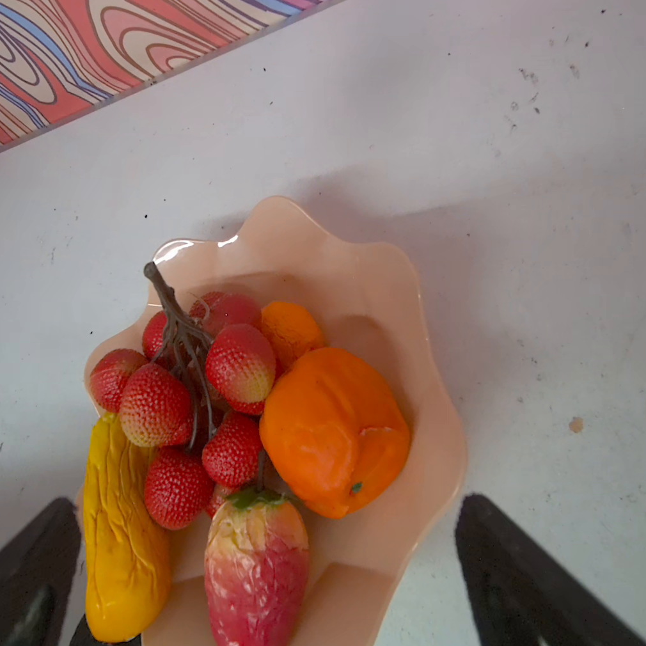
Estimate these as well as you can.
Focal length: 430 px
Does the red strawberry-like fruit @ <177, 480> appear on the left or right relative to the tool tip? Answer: Left
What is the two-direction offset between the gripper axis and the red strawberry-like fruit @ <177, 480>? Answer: Left: 0.045 m / down: 0.114 m
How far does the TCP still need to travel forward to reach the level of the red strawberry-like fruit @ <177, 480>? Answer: 0.103 m
